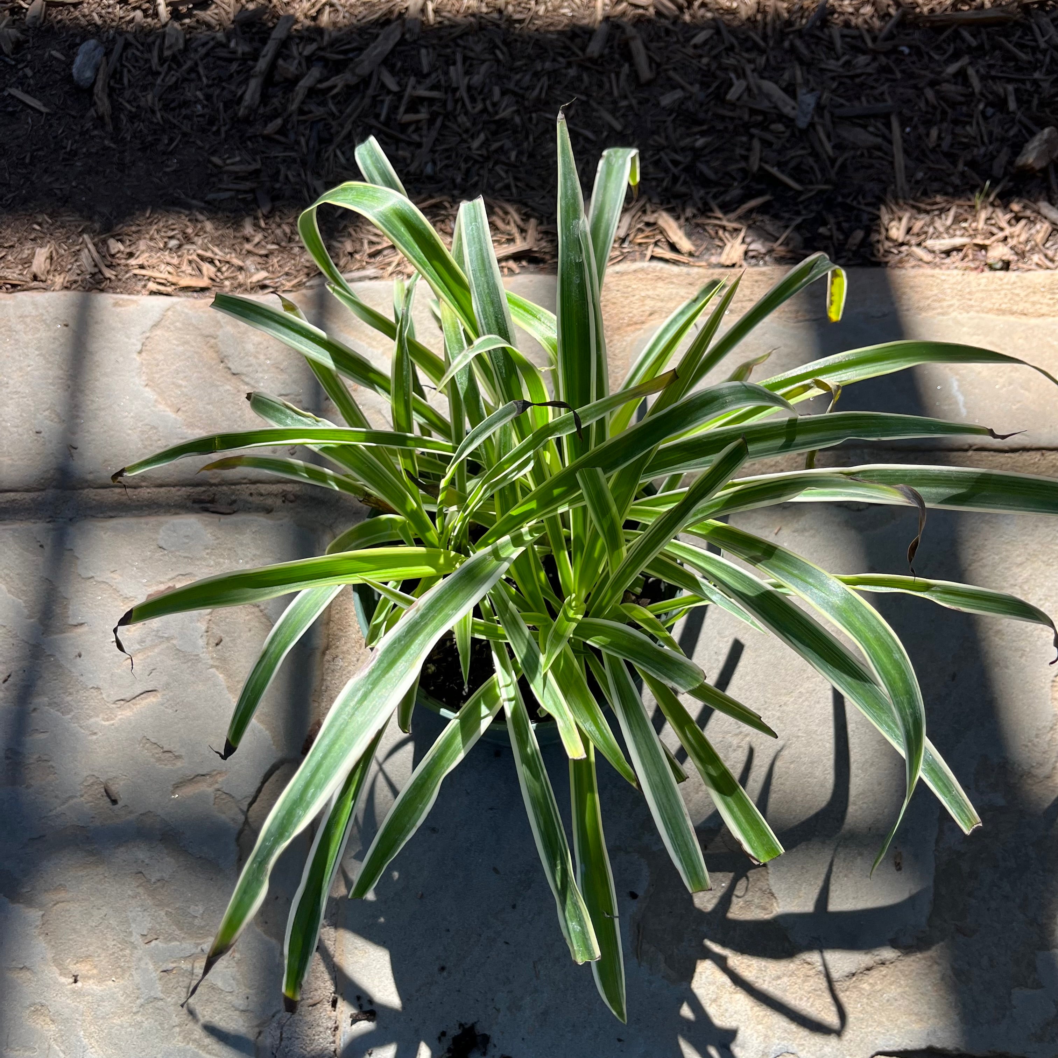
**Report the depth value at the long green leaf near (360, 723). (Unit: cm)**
About 52.5 cm.

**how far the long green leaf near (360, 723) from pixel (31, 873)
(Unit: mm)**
About 272 mm.

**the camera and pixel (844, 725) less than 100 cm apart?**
Yes.

